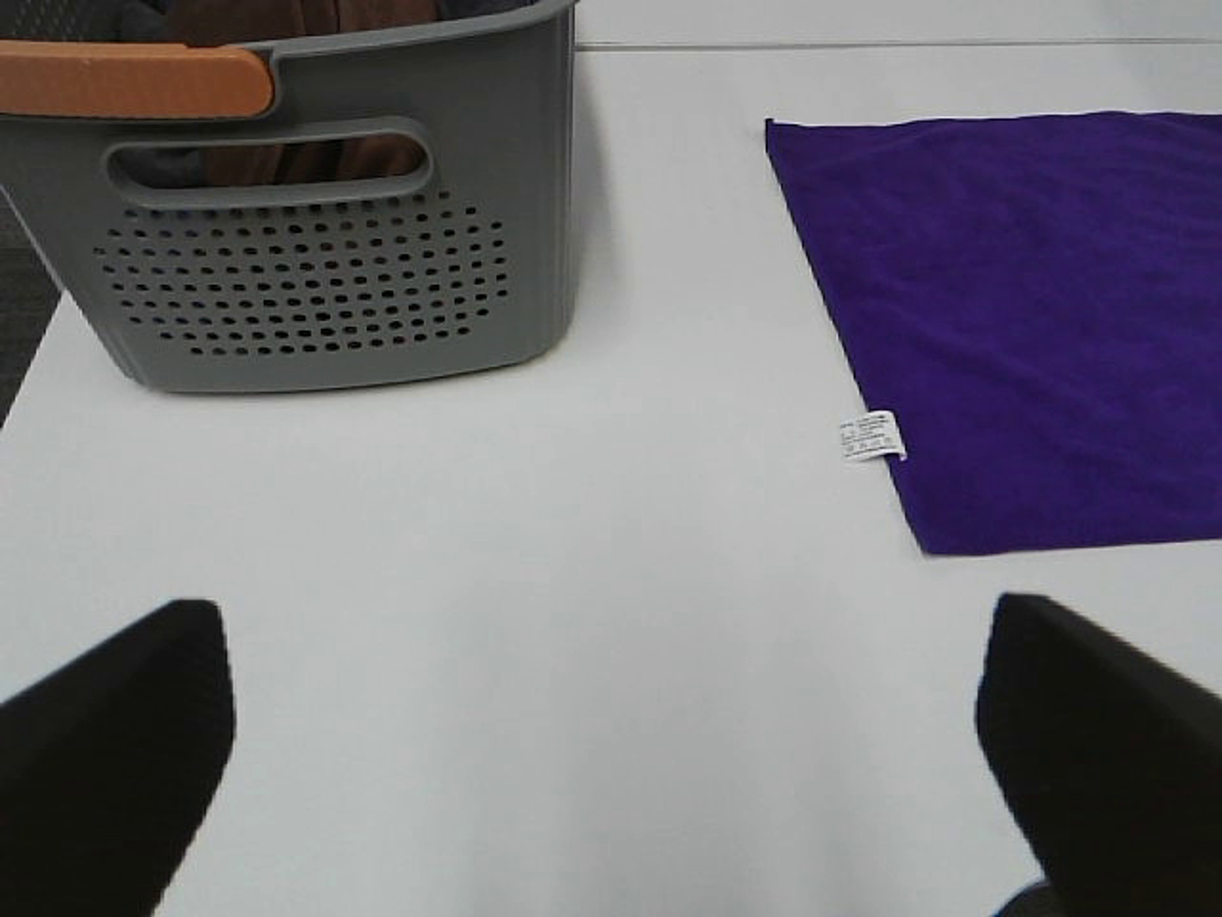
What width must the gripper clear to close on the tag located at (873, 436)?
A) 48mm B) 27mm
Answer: B
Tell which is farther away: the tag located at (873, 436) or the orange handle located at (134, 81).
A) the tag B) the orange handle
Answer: A
